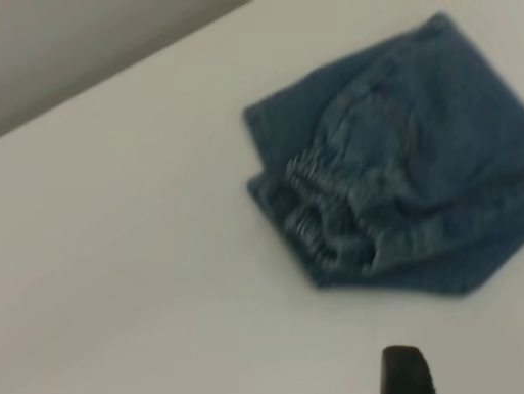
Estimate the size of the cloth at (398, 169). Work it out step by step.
Real span ≈ 26.7 cm
Edge pixels: (294, 249), (507, 87)
Span in the image = √((507 - 294)² + (249 - 87)²) = 268 px
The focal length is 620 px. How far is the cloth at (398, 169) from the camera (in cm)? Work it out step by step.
Depth = focal length · real span / span in the image = 620 · 26.7 / 268 = 61.8 cm
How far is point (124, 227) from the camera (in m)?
0.607
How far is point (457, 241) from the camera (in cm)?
57.4
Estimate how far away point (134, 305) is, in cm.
57.9
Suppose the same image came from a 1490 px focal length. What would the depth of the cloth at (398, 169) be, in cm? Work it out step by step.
Depth = focal length · real span / span in the image = 1490 · 26.7 / 268 = 148.4 cm
